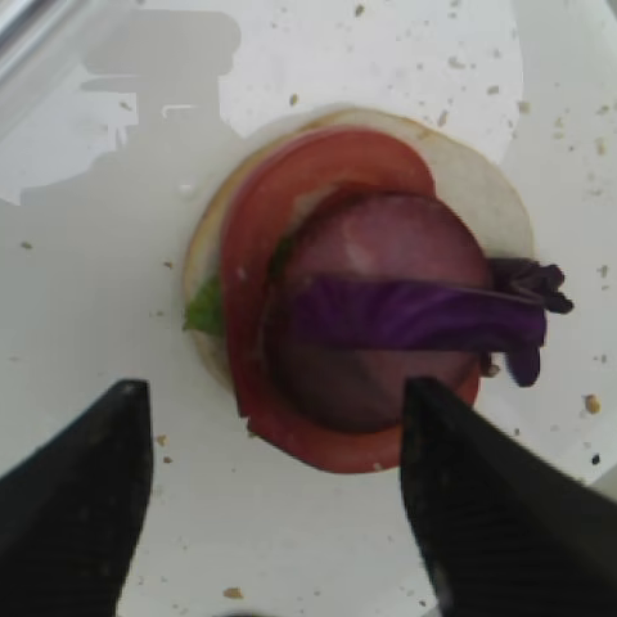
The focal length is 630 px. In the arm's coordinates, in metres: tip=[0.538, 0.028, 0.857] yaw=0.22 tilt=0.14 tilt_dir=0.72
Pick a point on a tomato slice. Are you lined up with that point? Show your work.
Tomato slice: at (337, 157)
Going straight down, the gripper lands at: (260, 355)
Offset right in the image: about 0.019 m
Offset up in the image: about 0.046 m
Image right, in the arm's axes = (cos(yaw), sin(yaw)) = (cos(0.22), sin(0.22)) = (0.976, 0.218)
Image up, in the arm's axes = (-sin(yaw), cos(yaw)) = (-0.218, 0.976)
Move = offset right * image right + offset up * image up = 0.019 * (0.976, 0.218) + 0.046 * (-0.218, 0.976) = (0.009, 0.049) m
New position = tip + move = (0.538, 0.028) + (0.009, 0.049) = (0.547, 0.077) m
Length of the move = sqrt(0.009^2 + 0.049^2) = 0.050 m
Lined up (within 0.02 m)? 0.050 >= 0.02, so no
